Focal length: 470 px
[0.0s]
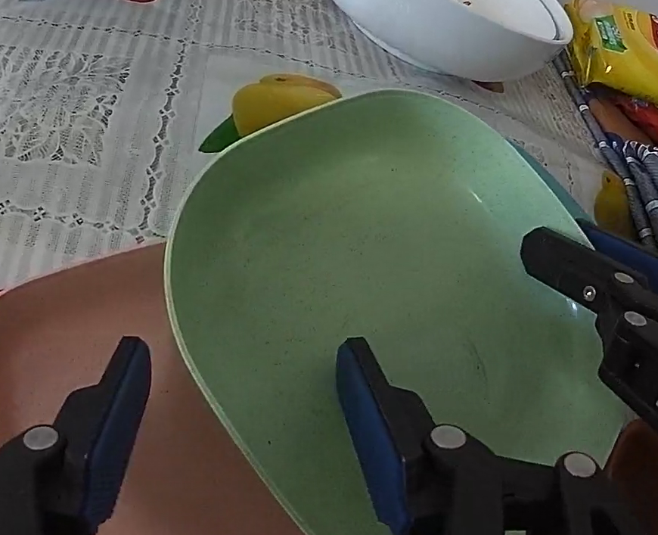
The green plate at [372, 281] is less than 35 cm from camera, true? Yes.
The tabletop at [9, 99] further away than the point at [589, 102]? No.
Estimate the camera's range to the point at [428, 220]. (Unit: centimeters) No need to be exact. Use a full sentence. In this image, the depth of the point at [428, 220] is roughly 16 cm.
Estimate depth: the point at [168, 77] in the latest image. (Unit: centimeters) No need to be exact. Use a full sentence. Along the camera's viewing axis, the point at [168, 77] in the latest image is 20 cm out.
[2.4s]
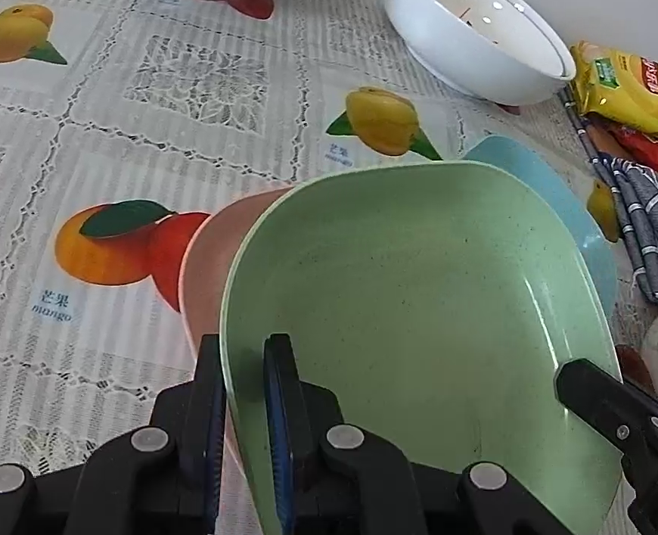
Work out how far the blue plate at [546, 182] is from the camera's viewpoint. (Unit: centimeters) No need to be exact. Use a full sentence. The blue plate at [546, 182] sits 32 cm from the camera.
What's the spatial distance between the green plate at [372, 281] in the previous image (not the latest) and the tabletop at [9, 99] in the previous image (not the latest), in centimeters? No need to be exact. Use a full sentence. A string stretched from the green plate at [372, 281] in the previous image (not the latest) to the tabletop at [9, 99] in the previous image (not the latest) would measure 17 cm.
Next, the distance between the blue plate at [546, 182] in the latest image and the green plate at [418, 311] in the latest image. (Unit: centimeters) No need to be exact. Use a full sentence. The green plate at [418, 311] in the latest image lies at a distance from the blue plate at [546, 182] in the latest image of about 21 cm.
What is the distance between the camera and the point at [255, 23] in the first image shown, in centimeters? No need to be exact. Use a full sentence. Looking through the camera, the point at [255, 23] in the first image shown is about 24 cm away.
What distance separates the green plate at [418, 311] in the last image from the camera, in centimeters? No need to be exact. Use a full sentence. The photo places the green plate at [418, 311] in the last image at a depth of 17 cm.
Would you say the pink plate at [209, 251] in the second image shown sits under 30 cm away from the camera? Yes.
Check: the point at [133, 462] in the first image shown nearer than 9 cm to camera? No.
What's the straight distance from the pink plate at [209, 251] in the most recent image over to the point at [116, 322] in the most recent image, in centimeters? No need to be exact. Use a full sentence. The point at [116, 322] in the most recent image lies at a distance from the pink plate at [209, 251] in the most recent image of about 5 cm.
